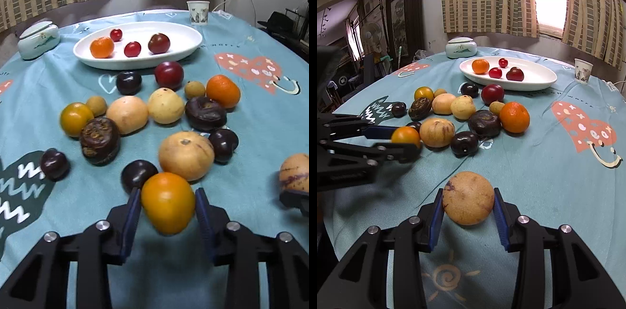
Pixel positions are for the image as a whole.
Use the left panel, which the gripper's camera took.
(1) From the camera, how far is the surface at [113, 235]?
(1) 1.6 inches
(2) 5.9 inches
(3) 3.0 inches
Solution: 3
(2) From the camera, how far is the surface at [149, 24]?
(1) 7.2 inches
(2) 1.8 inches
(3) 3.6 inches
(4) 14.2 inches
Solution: 4
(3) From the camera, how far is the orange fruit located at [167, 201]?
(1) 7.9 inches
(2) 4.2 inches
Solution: 2
